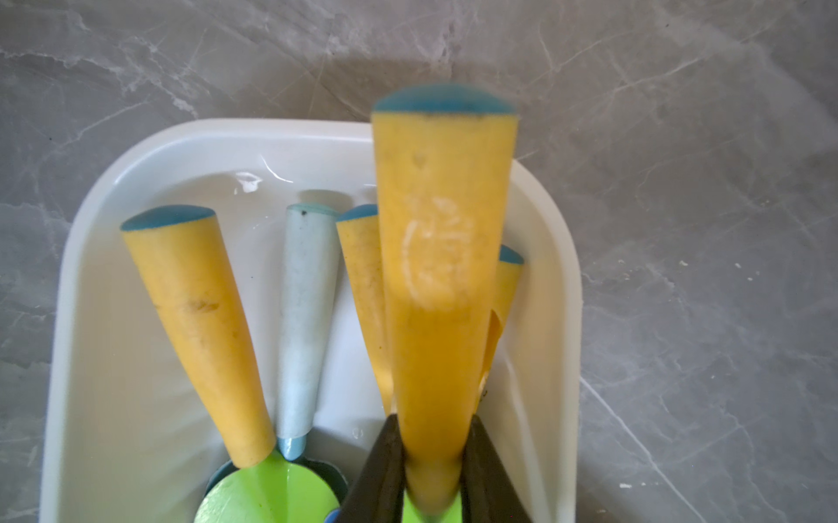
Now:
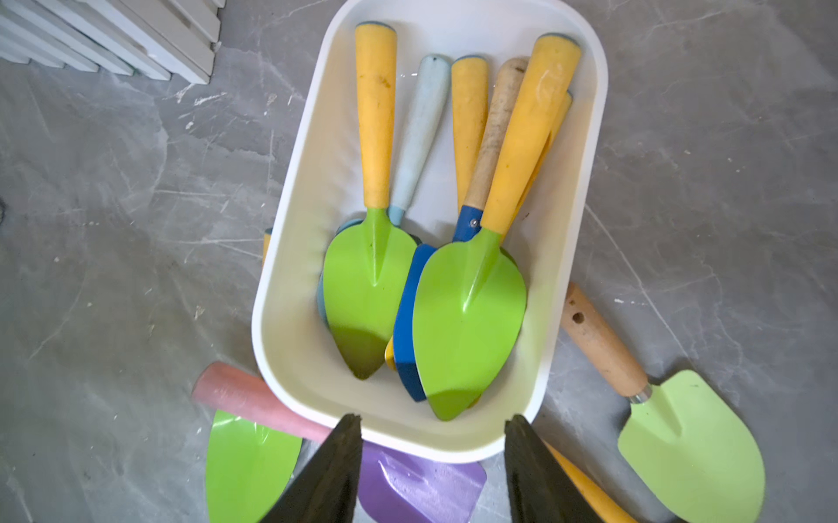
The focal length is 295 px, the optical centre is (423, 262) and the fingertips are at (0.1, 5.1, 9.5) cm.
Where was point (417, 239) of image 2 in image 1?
[333, 473]
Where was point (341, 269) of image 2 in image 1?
out of view
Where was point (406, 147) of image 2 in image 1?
[288, 351]
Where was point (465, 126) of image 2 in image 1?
[369, 314]
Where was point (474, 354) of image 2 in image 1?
out of view
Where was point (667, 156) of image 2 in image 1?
[658, 273]
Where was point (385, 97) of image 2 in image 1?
[212, 326]
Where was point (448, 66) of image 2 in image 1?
[328, 218]
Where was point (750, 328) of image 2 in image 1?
[794, 489]
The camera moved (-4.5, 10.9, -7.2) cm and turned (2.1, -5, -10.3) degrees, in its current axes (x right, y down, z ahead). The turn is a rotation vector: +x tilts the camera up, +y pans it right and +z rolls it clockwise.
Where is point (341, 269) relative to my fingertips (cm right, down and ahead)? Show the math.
In image 1: out of view, so can't triangulate
Depth by eye ~ 21.2 cm
Right of the camera = (x - centre x) * depth / focal length = (341 - 423) * 21.2 / 295 = -5.9 cm
Down from the camera = (y - centre y) * depth / focal length = (269 - 262) * 21.2 / 295 = 0.5 cm
From the fingertips = (right, down, depth) - fingertips = (-5.9, 0.5, 21.2) - (0.1, 5.1, 9.5) = (-6.0, -4.6, 11.7) cm
If I closed now, would that point be between the fingertips? no
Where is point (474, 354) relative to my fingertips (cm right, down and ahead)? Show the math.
In image 1: out of view, so can't triangulate
Depth by eye ~ 19.0 cm
Right of the camera ~ 3.3 cm
Down from the camera ~ 5.5 cm
From the fingertips = (right, down, depth) - fingertips = (3.3, 5.5, 19.0) - (0.1, 5.1, 9.5) = (3.2, 0.4, 9.5) cm
If I closed now, would that point be between the fingertips? no
